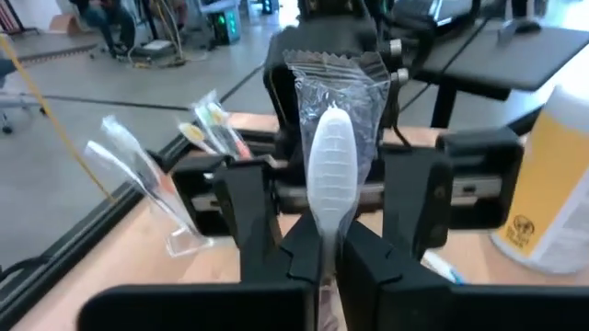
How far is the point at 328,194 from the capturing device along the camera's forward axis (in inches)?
3.53

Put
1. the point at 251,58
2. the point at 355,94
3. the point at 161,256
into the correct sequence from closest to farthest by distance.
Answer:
the point at 355,94, the point at 161,256, the point at 251,58

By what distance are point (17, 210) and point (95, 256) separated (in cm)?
202.9

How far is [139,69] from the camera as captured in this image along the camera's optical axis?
13.275ft

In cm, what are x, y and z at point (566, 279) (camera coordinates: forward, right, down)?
(35.4, 32.3, 13.3)

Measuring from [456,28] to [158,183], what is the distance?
111.6 centimetres

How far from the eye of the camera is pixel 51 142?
2530 millimetres

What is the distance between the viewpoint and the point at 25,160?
231.3 cm

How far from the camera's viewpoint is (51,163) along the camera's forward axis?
225.8 cm

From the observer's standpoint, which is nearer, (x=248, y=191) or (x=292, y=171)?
(x=248, y=191)

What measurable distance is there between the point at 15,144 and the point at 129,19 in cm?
259.6

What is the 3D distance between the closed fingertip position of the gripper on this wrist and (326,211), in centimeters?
2.1

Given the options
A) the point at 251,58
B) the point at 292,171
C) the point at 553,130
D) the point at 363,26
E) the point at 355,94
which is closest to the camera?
the point at 355,94

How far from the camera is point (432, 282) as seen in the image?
0.187ft

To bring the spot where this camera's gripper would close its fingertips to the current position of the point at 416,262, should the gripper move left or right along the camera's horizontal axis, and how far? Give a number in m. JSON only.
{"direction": "right", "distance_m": 0.017}

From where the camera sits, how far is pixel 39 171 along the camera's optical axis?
2183 millimetres

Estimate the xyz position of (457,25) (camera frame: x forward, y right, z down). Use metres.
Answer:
(1.043, 0.569, -0.506)

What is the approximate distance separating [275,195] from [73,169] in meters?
2.586

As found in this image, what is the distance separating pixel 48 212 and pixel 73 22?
16.304ft

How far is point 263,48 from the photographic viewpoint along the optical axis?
4.587 meters

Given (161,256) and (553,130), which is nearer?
(553,130)

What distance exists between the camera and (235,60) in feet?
13.596

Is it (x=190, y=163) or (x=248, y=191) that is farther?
(x=190, y=163)

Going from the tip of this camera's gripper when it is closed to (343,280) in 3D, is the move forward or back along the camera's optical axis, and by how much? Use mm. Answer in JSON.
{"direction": "back", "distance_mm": 26}

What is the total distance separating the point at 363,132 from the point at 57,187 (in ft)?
8.291

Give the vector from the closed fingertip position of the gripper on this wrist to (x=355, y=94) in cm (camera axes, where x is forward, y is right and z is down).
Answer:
(0.9, 1.3, -4.9)

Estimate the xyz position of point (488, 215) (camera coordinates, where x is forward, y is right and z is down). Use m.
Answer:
(0.157, 0.102, 0.025)
